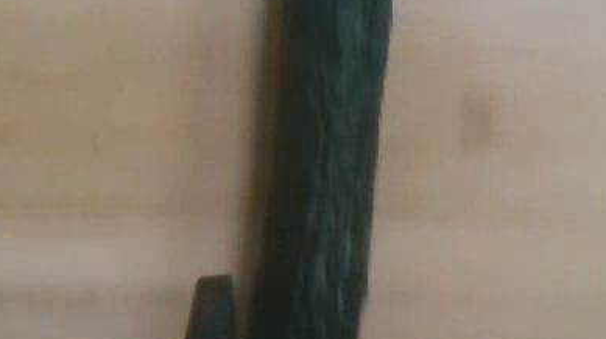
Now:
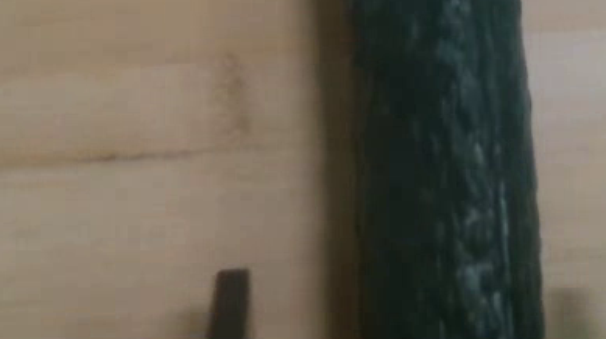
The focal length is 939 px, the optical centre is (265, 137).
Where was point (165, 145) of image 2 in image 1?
out of view
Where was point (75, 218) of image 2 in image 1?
out of view
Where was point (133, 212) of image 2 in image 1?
out of view
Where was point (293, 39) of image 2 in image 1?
out of view
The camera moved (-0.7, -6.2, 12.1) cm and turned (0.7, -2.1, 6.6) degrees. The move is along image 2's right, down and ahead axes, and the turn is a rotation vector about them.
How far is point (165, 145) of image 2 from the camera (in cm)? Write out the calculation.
In image 1: out of view, so can't triangulate
Depth ≈ 22.8 cm
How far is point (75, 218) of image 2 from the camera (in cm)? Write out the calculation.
In image 1: out of view, so can't triangulate
Depth ≈ 22.2 cm
